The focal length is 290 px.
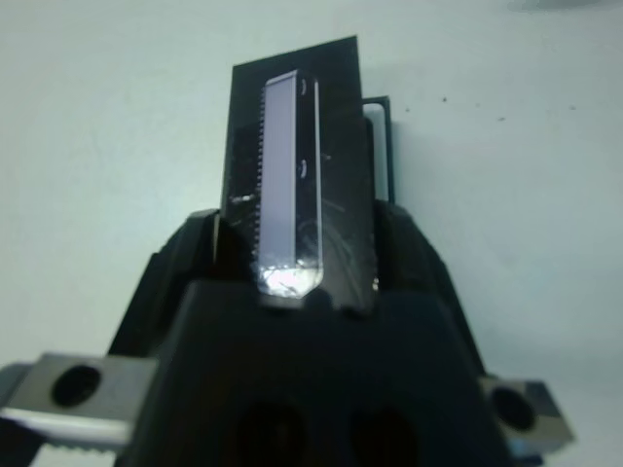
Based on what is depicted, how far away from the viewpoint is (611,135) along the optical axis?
14.7 centimetres

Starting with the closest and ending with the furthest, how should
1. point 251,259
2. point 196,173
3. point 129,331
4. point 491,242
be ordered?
point 129,331 < point 251,259 < point 491,242 < point 196,173

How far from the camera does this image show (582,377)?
5.26 inches

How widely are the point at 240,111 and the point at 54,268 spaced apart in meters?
0.195

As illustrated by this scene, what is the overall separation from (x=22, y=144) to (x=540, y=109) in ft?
1.231

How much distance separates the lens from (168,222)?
197mm

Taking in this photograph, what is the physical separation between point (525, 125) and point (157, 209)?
23.3cm

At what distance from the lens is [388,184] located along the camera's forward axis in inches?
6.10

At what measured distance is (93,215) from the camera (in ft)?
0.688

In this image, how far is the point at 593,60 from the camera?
0.156m

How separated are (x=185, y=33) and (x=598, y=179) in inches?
11.24

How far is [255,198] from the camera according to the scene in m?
0.103

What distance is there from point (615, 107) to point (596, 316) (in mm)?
115

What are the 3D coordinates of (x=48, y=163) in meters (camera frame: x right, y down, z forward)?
(-0.199, -0.057, 0.226)

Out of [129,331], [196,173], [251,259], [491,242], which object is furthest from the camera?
[196,173]

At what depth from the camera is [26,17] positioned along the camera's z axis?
0.264 meters

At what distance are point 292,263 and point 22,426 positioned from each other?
68mm

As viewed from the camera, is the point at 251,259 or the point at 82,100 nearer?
the point at 251,259

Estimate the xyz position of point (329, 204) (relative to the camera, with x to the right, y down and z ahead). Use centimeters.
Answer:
(1.1, -1.0, 9.4)

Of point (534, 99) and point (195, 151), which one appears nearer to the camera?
point (534, 99)

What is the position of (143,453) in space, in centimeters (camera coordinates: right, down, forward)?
(-2.0, 2.8, 3.6)

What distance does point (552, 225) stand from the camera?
5.79 inches

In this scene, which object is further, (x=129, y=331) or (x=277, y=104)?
(x=277, y=104)
